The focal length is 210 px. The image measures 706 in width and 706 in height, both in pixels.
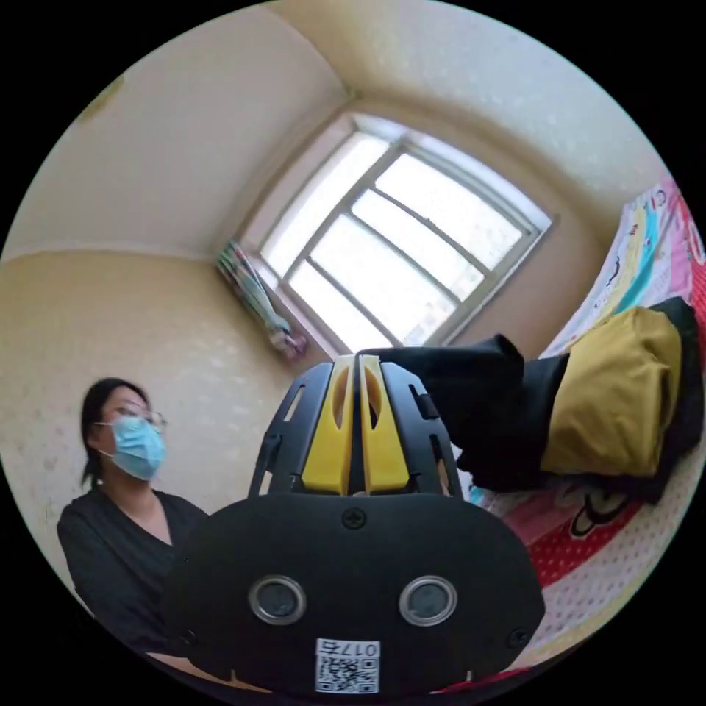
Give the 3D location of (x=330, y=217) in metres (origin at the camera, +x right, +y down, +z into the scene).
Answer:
(-0.196, -1.193, 1.489)

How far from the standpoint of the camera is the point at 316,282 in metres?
1.612

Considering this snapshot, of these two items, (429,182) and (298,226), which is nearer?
(429,182)

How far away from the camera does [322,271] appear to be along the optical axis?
5.175 feet

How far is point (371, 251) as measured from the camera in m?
1.427

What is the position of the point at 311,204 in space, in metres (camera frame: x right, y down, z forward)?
(-0.385, -1.402, 1.542)

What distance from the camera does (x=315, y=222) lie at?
1.553 m

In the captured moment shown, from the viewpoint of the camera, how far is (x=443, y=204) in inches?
46.15

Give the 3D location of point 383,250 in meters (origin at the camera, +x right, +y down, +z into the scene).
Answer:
(0.218, -0.806, 1.393)

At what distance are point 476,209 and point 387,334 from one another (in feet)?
3.767

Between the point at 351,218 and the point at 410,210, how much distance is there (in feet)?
1.565

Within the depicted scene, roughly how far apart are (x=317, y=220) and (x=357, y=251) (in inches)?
20.08

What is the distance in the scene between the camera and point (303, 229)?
1.603m

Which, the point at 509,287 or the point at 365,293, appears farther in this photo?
the point at 365,293

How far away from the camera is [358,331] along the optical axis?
1.525 meters

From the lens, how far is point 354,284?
1509 millimetres

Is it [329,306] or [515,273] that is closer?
[515,273]

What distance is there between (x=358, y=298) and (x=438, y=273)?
1.993ft

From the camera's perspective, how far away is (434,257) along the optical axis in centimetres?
126.5

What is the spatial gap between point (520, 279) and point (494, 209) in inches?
23.69

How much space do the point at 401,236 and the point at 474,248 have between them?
0.532 m
